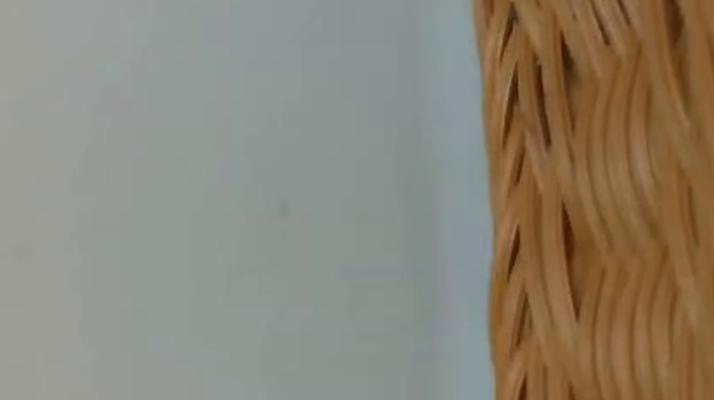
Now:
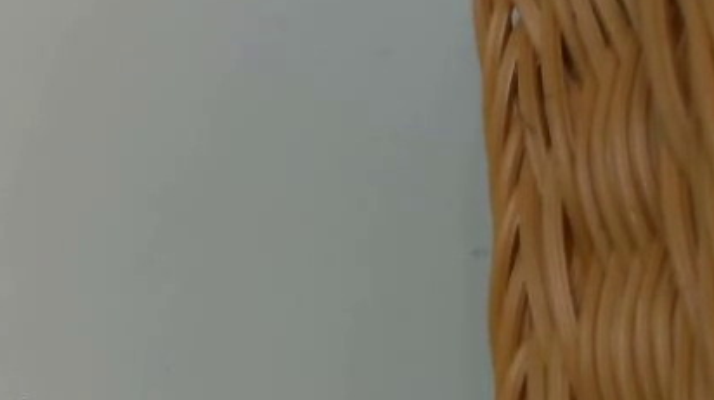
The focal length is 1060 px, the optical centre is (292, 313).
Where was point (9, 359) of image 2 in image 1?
out of view
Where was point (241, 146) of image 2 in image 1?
out of view
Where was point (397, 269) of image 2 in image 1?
out of view
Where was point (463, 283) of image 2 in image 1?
out of view
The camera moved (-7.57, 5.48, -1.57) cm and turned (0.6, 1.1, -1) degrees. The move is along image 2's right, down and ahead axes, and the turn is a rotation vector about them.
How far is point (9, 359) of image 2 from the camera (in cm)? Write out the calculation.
Same point in image 1: out of view, so can't triangulate
Depth ≈ 26.5 cm
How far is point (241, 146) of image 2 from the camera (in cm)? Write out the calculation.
Same point in image 1: out of view, so can't triangulate
Depth ≈ 30.7 cm
